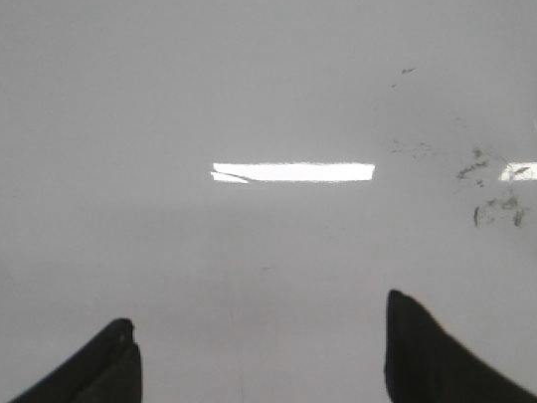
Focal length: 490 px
In the wrist camera frame, the gripper points at the whiteboard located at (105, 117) by going up.
The range from the camera to the whiteboard is 0.368 m.
